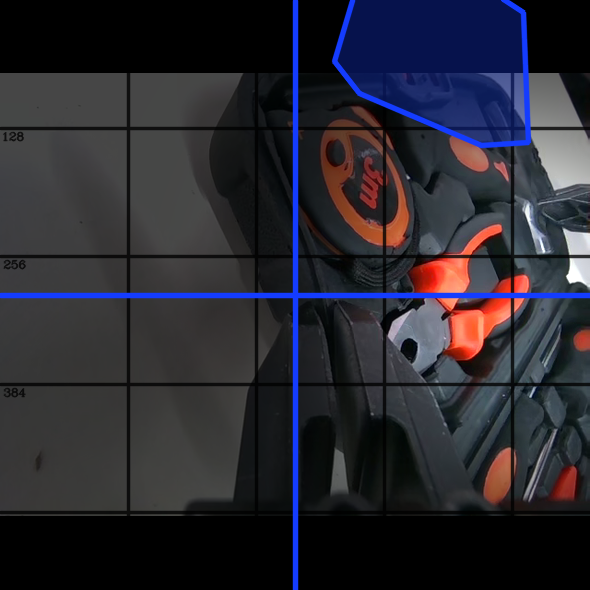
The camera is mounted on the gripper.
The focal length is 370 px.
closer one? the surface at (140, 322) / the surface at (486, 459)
the surface at (140, 322)
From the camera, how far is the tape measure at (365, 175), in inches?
roughly 4.7 inches
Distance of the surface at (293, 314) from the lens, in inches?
roughly 3.5 inches
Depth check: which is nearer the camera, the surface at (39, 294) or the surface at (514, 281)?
the surface at (39, 294)
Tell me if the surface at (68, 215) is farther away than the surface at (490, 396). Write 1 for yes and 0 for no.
0
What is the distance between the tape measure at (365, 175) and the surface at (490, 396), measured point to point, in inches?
roughly 3.8 inches
